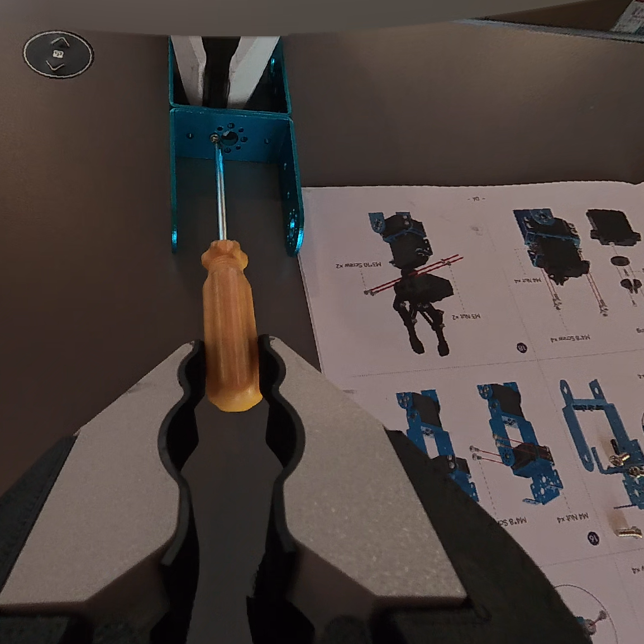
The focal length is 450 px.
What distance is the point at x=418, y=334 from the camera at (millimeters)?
Estimated at 218 mm.
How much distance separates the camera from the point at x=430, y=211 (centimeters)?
I'd estimate 25.5 cm.
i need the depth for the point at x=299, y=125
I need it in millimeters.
Approximately 258 mm.
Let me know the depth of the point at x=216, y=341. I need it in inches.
5.5 in.
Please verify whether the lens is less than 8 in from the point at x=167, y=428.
yes
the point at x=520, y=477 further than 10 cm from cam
yes
